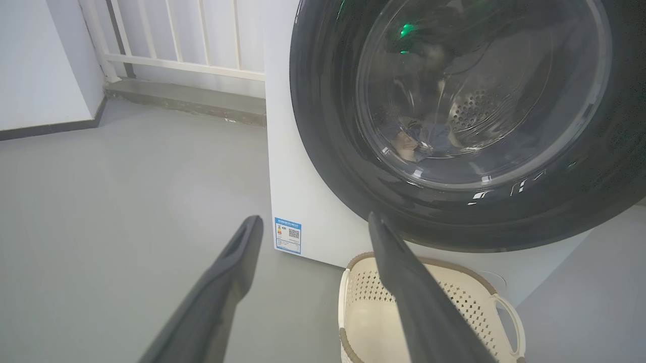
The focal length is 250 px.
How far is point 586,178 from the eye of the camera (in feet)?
1.095

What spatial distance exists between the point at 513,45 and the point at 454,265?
1.304ft

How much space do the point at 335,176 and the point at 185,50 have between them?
4.502 ft

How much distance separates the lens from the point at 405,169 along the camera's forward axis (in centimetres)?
45.0

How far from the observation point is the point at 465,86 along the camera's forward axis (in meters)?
0.351

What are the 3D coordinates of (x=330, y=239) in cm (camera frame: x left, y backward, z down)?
(-1.4, -58.0, 11.2)

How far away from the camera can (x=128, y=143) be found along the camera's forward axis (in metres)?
1.140

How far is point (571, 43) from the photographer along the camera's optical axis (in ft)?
0.943

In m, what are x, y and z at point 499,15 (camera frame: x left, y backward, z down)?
(-0.214, -0.292, -0.218)

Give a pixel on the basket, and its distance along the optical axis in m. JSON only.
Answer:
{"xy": [475, 298], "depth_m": 0.490}

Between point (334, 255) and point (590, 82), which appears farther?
point (334, 255)

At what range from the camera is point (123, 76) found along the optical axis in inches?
59.61

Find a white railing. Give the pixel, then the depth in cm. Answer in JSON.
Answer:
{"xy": [177, 51], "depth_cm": 130.4}

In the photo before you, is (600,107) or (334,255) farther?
(334,255)

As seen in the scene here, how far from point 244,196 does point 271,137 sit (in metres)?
0.461

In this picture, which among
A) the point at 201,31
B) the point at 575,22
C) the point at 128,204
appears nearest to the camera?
the point at 575,22

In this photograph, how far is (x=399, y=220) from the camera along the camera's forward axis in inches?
17.71

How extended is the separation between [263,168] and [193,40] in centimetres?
85.3

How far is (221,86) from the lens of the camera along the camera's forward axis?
56.84 inches

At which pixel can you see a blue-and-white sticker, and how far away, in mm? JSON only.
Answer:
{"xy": [288, 235], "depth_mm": 619}
